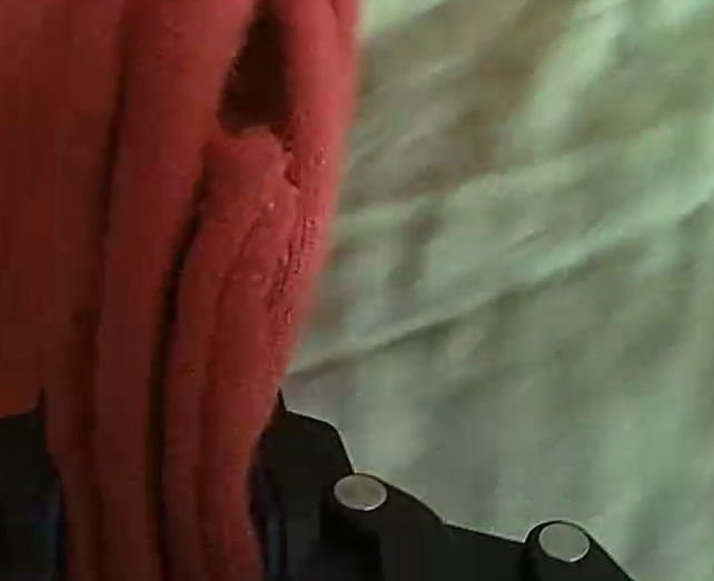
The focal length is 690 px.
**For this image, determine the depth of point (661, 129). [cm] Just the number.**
11.8

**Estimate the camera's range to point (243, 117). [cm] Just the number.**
9.5

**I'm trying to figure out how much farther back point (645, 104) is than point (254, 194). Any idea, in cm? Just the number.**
3.2

